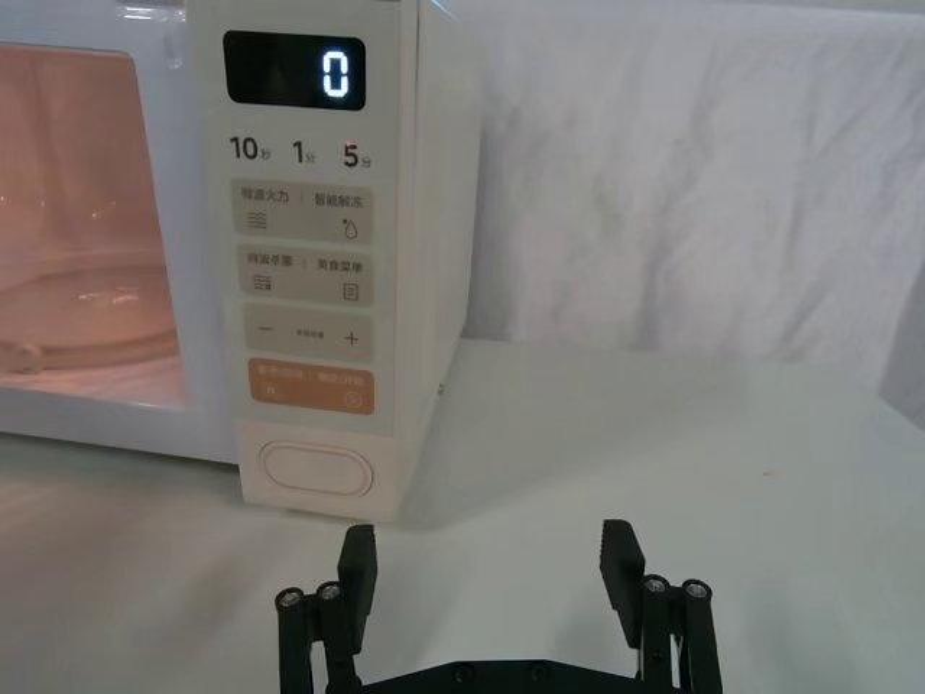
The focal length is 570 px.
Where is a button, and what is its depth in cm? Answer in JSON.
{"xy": [297, 466], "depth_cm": 27.9}
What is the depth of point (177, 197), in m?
0.230
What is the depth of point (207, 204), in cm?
23.0
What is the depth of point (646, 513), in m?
0.329
